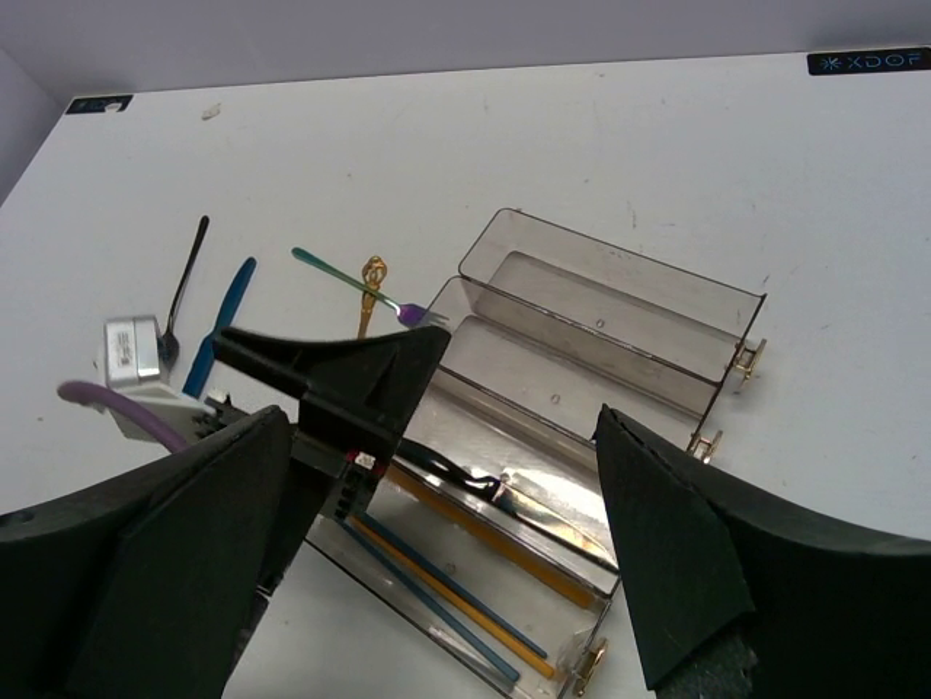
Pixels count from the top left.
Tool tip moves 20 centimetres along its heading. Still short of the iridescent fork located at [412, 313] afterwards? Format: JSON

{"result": true}

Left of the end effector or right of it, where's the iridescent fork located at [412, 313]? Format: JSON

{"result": "left"}

